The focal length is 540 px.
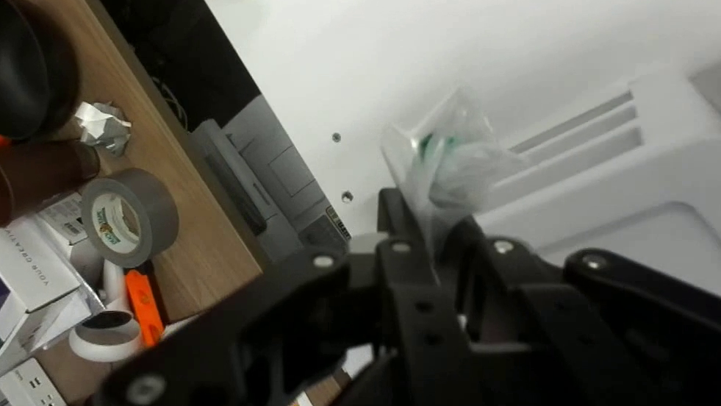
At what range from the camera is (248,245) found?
0.624 meters

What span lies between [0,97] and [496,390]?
74.2cm

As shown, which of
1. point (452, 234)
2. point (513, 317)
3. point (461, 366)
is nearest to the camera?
point (461, 366)

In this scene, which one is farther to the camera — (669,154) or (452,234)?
(669,154)

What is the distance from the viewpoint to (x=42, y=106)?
641 mm

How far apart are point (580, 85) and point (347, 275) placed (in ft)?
0.987

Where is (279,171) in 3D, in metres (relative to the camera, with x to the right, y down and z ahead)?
(-0.174, -0.067, 1.141)

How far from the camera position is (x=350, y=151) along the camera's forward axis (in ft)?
1.476

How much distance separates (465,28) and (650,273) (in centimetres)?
30.0

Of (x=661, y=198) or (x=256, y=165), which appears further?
(x=256, y=165)

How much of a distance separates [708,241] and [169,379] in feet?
0.624

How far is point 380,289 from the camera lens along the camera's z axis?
4.57 inches

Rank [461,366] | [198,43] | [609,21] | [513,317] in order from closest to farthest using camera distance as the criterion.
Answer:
[461,366]
[513,317]
[609,21]
[198,43]

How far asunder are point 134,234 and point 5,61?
268 millimetres

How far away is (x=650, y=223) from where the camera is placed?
0.662ft

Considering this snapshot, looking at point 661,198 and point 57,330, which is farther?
point 57,330

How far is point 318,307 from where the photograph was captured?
114 mm

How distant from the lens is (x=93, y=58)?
0.620 meters

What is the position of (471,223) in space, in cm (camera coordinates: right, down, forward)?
(2.9, 0.5, 14.6)

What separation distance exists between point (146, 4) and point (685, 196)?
1.440 meters

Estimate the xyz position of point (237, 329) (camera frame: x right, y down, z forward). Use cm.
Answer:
(-2.2, 2.3, 9.5)

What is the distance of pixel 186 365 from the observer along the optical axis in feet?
0.282

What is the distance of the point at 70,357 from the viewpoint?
0.827 m
